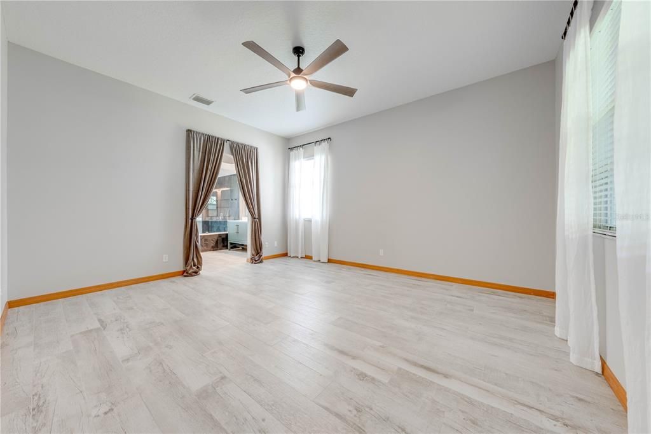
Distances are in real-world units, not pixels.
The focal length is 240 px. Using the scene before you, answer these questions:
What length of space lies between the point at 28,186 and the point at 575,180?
5.39 meters

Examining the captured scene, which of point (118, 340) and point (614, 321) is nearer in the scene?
point (614, 321)

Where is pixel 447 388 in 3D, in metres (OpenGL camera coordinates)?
(0.73, -1.03, -1.44)

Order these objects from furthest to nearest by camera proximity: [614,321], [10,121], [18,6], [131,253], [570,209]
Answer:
[131,253], [10,121], [18,6], [570,209], [614,321]

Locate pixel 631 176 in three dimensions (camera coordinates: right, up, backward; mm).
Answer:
(1171, 154, -921)

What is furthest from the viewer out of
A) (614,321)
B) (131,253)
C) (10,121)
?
(131,253)

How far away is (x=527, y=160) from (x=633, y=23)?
8.74ft

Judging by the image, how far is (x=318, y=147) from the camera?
5.34 metres

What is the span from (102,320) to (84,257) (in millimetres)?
1366

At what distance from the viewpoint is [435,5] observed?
219 cm

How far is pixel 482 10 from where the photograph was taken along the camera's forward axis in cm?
225

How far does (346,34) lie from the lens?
8.34 ft

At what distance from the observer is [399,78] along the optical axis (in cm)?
337

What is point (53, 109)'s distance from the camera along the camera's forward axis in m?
2.94

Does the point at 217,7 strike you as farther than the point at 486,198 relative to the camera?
No

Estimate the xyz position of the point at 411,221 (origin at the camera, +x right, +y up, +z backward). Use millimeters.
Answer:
(1470, -81, -4109)

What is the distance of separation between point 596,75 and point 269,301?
11.6ft

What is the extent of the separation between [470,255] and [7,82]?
19.9ft

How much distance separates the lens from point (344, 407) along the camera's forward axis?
1.30m

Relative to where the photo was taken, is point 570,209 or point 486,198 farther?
point 486,198

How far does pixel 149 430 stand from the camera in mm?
1156

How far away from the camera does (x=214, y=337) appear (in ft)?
6.64

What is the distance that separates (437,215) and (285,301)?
2.66 metres
